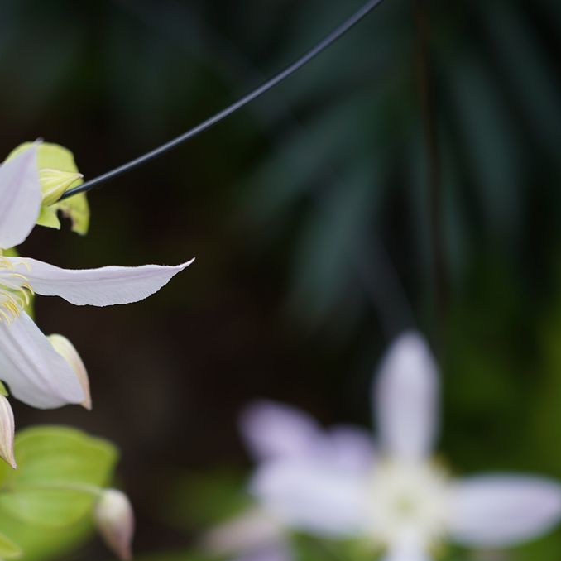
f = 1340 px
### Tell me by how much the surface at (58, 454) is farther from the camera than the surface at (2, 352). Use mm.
45mm

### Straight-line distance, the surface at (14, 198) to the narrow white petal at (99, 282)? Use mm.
22mm

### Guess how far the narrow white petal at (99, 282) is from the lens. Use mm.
230mm

